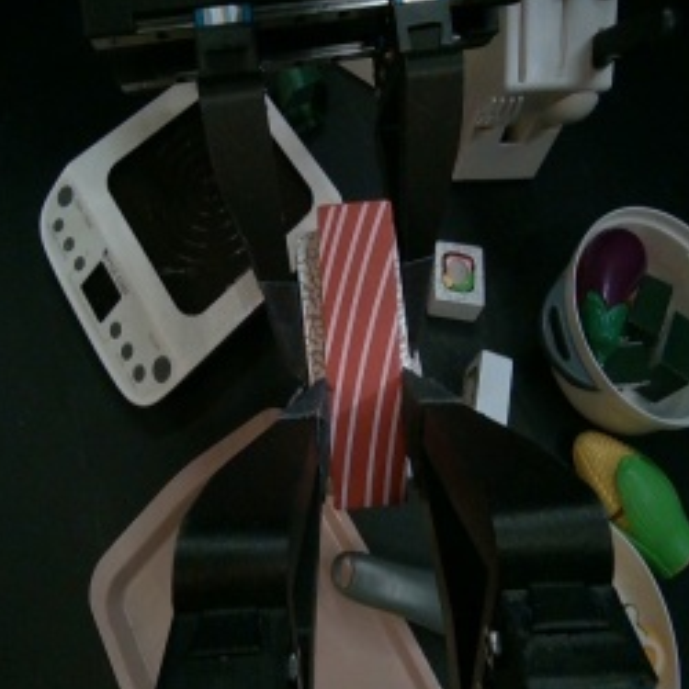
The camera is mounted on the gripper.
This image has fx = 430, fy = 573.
Of pixel x=188, y=175 and pixel x=205, y=34, the one farther from the camera is pixel x=188, y=175.
Pixel x=649, y=629 sits 0.285 metres from the camera.
The depth of pixel x=359, y=78 is 0.408 metres.
In the real scene, pixel x=186, y=188 and pixel x=194, y=141 are separated by 0.031 metres, point to point.
Relative to the camera, pixel x=194, y=141 sits at a depth of 0.330 metres.
As the crow flies, pixel x=649, y=629 to pixel x=359, y=78 is 0.400 metres.
The picture puts pixel x=621, y=296 at a depth of 0.311 metres.
The estimated distance from pixel x=621, y=296 to pixel x=205, y=34 is 0.309 metres.
